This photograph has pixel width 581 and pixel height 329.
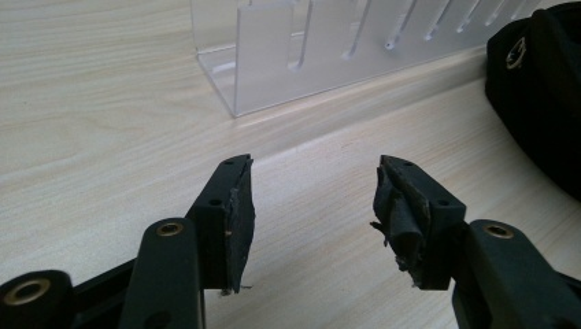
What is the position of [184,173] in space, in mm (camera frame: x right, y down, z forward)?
(-55, 4, 154)

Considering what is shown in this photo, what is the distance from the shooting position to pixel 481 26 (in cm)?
24.4

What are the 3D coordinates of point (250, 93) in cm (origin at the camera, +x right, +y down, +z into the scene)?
(-2.4, -4.1, 17.2)

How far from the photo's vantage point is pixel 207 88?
7.54 inches

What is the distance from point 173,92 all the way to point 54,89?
6.5 centimetres

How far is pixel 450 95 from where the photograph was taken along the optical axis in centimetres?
23.4

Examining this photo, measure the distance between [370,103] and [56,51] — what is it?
208mm

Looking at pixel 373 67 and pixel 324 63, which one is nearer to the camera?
pixel 324 63

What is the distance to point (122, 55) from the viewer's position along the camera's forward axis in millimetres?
194

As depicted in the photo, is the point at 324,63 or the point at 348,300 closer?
the point at 348,300

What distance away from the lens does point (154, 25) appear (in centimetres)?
21.8

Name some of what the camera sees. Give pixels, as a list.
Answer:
- acrylic rack (288,62)

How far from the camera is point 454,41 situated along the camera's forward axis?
0.244 m

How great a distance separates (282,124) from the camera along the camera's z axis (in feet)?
0.607

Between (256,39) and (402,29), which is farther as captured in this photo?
(402,29)

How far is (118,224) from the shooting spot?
13.4 centimetres

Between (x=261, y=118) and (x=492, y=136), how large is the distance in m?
0.169

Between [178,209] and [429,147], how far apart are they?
0.159 m
